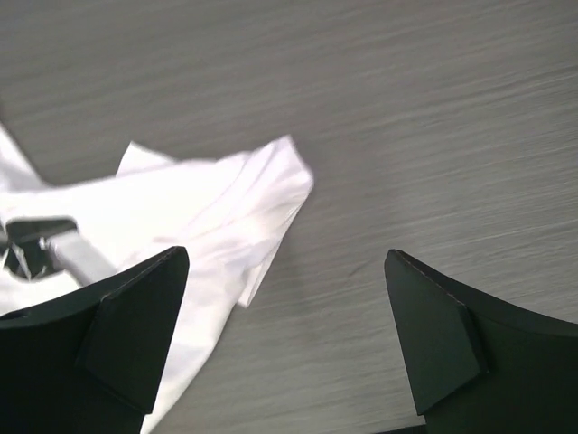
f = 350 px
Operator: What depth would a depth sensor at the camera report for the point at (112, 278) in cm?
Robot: 10.6
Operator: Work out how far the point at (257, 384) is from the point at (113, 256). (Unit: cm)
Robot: 19.0
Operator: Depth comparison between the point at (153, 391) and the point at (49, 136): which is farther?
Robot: point at (49, 136)
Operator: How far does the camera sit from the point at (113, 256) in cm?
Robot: 35.4
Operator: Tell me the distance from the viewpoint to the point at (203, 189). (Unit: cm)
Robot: 34.2
